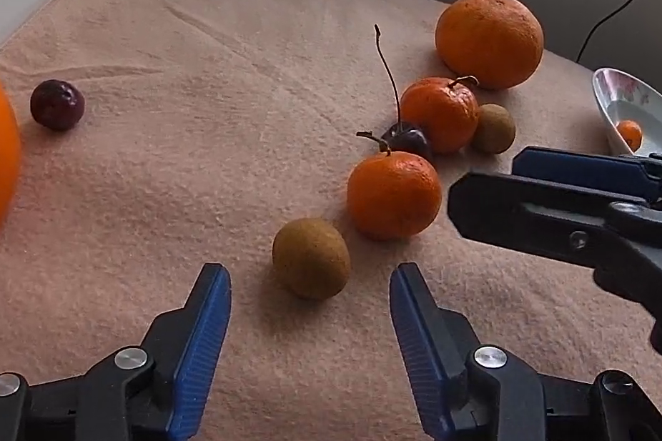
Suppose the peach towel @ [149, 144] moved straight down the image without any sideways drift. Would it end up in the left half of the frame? yes
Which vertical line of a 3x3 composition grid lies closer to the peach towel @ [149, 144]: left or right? left
